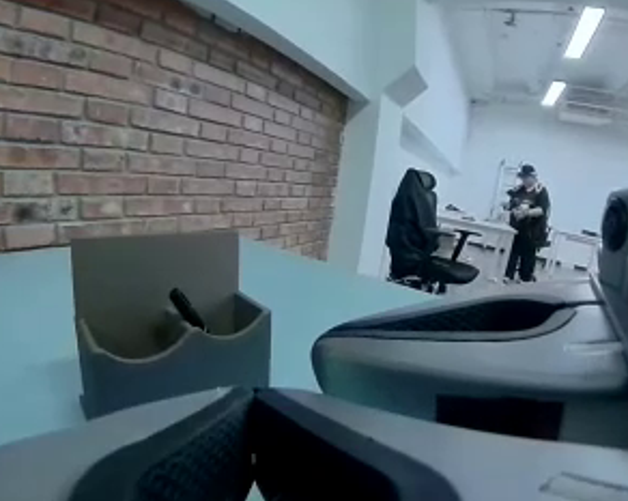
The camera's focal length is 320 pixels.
Relative to the camera, the holder @ 173,327 sits at a depth of 24.1 cm.
The camera is separated from the spot at pixel 123,274 by 21.2 cm.
The depth of the spot at pixel 209,185 is 95.1 cm.
The distance of the holder @ 173,327 from the spot at pixel 209,185 is about 78.6 cm.
The range from the camera to the spot at pixel 22,142 is 45.8 cm.
Of the spot at pixel 390,289 and the spot at pixel 418,5, the camera is closer to the spot at pixel 390,289.
The camera is separated from the spot at pixel 164,142 by 76.6 cm.
